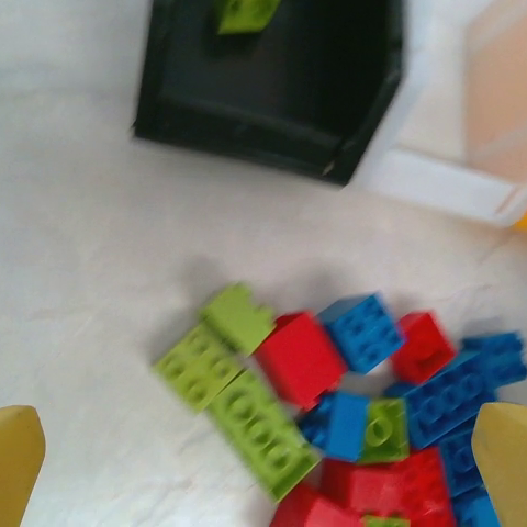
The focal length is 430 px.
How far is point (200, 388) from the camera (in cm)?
21.3
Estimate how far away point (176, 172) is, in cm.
24.4
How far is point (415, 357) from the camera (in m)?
0.249
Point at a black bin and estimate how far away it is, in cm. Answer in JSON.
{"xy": [271, 87], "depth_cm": 26.9}
